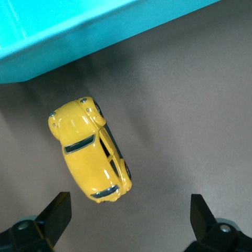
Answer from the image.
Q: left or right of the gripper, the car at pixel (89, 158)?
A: left
